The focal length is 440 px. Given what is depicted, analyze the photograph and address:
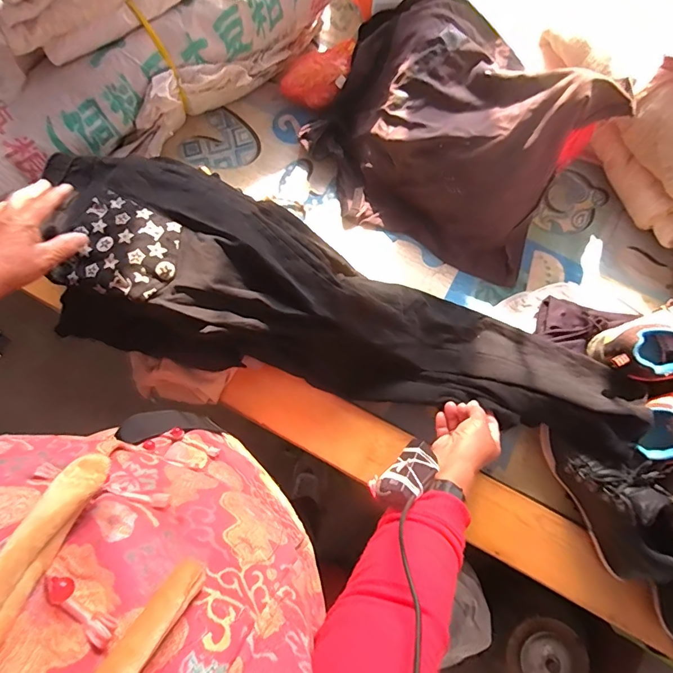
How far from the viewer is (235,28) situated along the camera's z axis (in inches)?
27.43

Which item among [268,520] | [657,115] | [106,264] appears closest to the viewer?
[268,520]

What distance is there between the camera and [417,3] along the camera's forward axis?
727 millimetres

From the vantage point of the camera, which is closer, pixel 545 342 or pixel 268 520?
pixel 268 520

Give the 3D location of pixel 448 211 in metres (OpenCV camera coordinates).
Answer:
(0.186, -0.208, 0.727)

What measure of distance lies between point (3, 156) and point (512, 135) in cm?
75.6

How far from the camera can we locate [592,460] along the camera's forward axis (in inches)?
23.49

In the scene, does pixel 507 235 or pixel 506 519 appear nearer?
pixel 506 519

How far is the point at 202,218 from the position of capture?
21.29 inches

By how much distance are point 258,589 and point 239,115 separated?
83.0 cm

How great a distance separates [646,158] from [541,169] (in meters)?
0.218

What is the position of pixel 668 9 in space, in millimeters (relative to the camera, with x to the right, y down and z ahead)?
(589, -581, 777)

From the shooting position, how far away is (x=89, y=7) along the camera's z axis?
0.600 m

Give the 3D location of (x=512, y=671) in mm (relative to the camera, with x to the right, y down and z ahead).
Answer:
(385, 734, 959)

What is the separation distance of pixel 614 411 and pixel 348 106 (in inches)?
25.77

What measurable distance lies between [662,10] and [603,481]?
2.701 ft

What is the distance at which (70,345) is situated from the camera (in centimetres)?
160.7

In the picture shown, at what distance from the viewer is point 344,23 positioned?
2.942ft

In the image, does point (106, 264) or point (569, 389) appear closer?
point (106, 264)

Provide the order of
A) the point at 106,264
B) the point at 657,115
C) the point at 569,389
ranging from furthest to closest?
the point at 657,115 → the point at 569,389 → the point at 106,264

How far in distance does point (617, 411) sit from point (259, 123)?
76.4cm

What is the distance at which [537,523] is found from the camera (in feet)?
2.031

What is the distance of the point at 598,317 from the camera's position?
68.9cm
